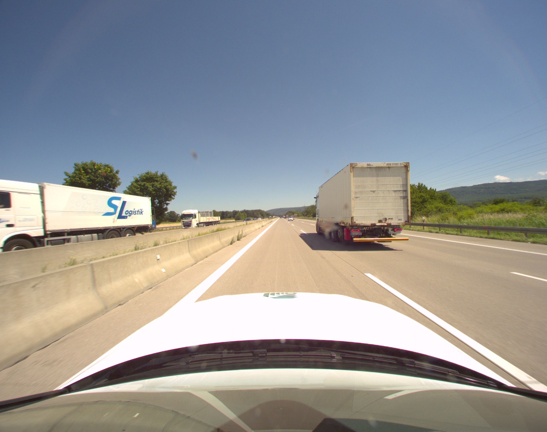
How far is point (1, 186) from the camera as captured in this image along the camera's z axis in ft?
30.4

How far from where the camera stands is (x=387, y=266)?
5970mm

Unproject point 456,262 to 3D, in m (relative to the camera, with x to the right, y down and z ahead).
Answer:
(5.63, 1.46, 6.42)

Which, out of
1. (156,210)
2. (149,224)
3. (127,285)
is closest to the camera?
(127,285)

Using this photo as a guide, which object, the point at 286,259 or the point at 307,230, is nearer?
the point at 286,259

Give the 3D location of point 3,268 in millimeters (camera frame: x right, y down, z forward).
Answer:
(-5265, 1025, 3938)

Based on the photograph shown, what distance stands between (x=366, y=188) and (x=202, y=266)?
6.50m

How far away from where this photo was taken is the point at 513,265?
5948mm

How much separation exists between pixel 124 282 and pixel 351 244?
8120 millimetres

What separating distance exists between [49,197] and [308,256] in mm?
12717

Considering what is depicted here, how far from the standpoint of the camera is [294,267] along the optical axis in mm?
6071

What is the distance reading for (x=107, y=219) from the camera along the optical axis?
517 inches

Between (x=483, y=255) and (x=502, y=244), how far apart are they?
14.8 ft

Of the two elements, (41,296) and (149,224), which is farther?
(149,224)

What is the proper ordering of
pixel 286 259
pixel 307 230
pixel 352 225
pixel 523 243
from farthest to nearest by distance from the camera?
pixel 307 230
pixel 523 243
pixel 352 225
pixel 286 259

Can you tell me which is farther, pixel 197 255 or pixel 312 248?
pixel 312 248

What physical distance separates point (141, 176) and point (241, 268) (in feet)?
139

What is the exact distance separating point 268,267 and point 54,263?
16.9 ft

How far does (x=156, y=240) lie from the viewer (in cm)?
875

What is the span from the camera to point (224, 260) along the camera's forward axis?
7247 mm

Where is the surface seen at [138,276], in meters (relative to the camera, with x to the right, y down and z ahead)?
(-2.98, 1.31, 4.39)

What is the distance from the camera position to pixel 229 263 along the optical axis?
22.3 ft

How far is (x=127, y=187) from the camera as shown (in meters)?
38.9
